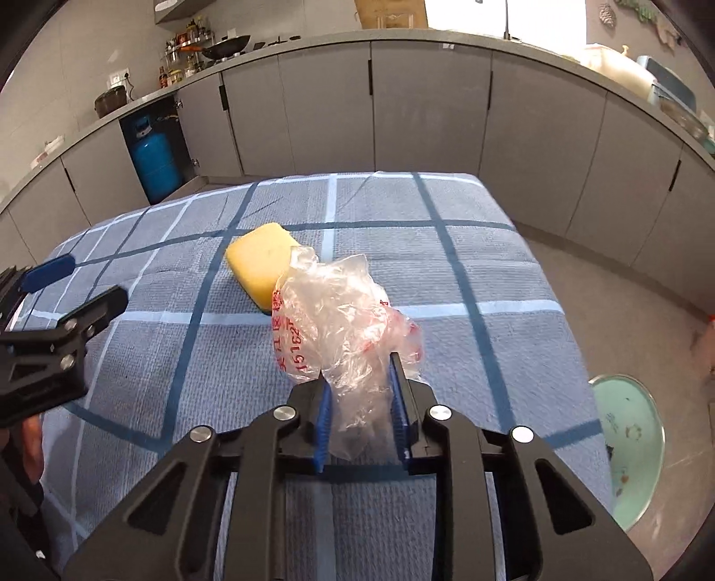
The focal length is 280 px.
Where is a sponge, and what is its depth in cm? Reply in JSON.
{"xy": [259, 257], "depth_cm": 19.0}
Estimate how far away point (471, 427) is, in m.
0.068
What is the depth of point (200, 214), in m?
0.294
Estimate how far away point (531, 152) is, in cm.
74.3
